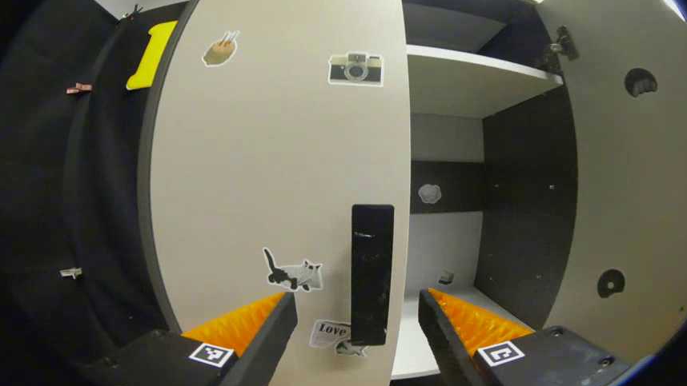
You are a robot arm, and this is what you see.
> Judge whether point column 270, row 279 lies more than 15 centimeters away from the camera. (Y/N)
Y.
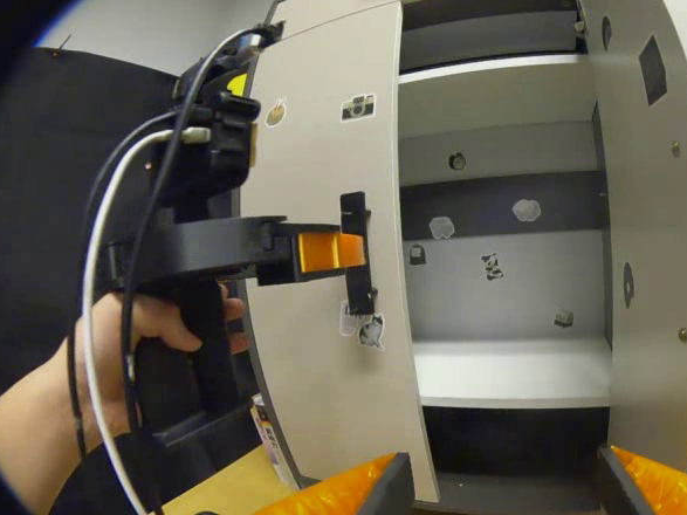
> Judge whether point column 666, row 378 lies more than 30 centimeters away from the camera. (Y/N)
N.
